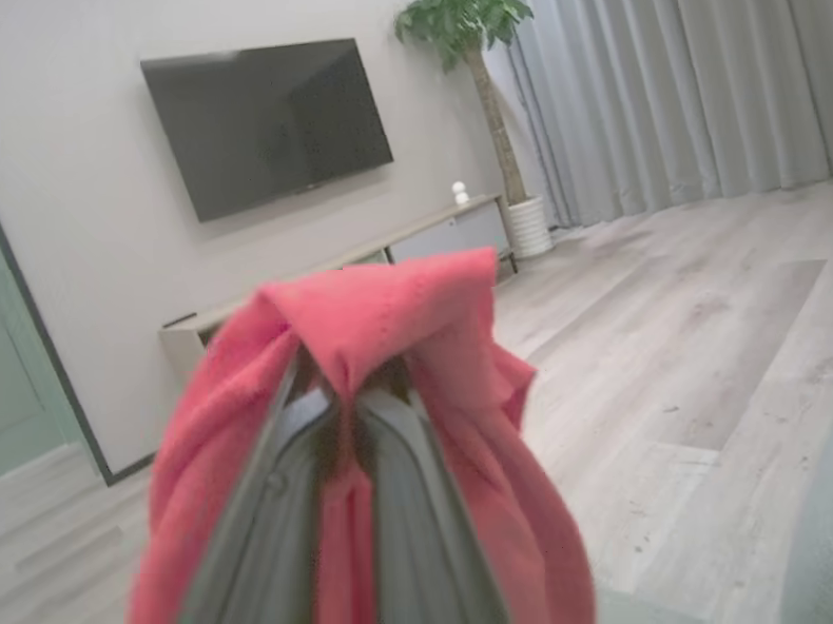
Which direction, right or left, would a robot push the dark television to get it to the leafy houseplant?
right
Which way in the image, up or down, should the robot move the leafy houseplant to put it at the dark television?
down
Is the measured width of the dark television below 100 cm?
yes
